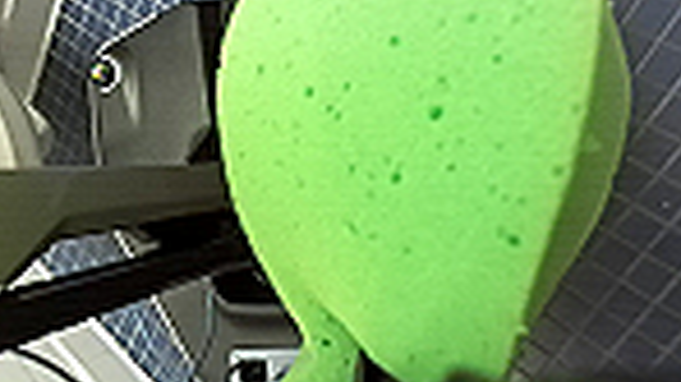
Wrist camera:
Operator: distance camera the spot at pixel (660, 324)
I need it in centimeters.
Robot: 60.0 cm
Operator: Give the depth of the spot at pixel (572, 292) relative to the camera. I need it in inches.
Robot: 25.1 in
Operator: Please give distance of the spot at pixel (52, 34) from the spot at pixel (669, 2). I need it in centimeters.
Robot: 133.4 cm
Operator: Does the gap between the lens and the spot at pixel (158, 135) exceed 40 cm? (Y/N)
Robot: Y
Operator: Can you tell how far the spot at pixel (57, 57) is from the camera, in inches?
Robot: 41.3 in
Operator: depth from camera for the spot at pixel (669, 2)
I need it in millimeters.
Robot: 550 mm
